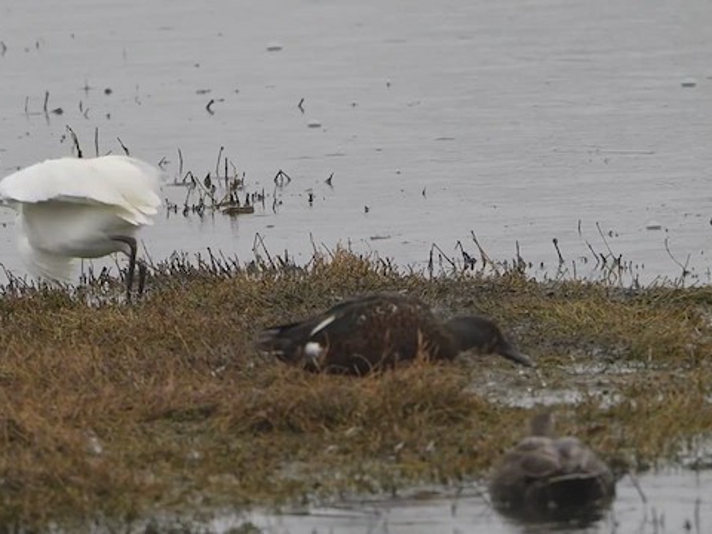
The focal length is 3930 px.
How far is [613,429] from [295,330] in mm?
2190

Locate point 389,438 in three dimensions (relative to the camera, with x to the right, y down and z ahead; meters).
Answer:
(0.13, 0.68, 15.67)

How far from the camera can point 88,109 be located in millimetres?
37355

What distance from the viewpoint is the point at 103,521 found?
46.0 ft

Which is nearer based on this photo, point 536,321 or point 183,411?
point 183,411

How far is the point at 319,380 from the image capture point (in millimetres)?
16765

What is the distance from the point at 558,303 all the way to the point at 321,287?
1549 mm

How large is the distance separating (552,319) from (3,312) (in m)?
3.04

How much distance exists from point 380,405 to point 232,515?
6.11 ft

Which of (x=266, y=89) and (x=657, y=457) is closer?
(x=657, y=457)

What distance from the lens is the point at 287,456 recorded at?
15522 millimetres

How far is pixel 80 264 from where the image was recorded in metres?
24.1

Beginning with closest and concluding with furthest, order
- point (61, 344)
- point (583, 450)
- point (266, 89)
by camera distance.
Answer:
point (583, 450)
point (61, 344)
point (266, 89)

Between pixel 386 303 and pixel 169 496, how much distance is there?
9.94 ft

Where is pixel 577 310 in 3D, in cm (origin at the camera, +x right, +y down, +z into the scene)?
(114, 22, 2015)

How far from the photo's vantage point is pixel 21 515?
45.9 feet

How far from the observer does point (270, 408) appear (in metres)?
16.0

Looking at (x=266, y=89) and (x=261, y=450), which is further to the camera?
(x=266, y=89)

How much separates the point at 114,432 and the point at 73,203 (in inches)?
232

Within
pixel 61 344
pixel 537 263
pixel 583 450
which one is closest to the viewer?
pixel 583 450

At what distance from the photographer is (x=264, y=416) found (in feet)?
52.4

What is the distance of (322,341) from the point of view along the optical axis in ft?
56.6

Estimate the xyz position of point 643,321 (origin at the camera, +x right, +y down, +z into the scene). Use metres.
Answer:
(1.43, 0.27, 19.65)
